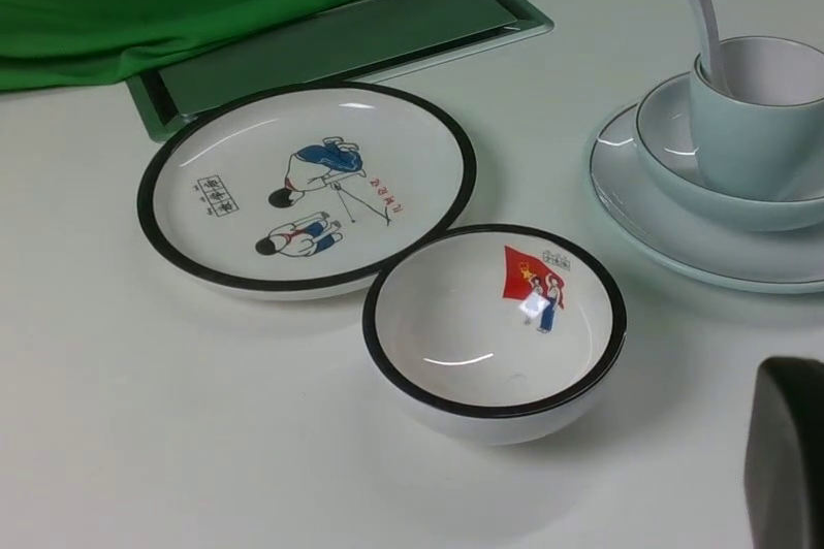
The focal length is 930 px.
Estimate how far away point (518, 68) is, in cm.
66.2
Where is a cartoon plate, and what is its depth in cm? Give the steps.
Pixel: (318, 179)
Edge pixels: (137, 200), (473, 184)
Apparent span = sqrt((473 - 137)**2 + (200 - 184)**2) = 336 px
Actual span ~ 19.0 cm
Distance = focal length * actual span / apparent span = 930 * 19.0 / 336 = 52.6 cm
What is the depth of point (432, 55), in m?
0.678
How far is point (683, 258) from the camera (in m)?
0.498
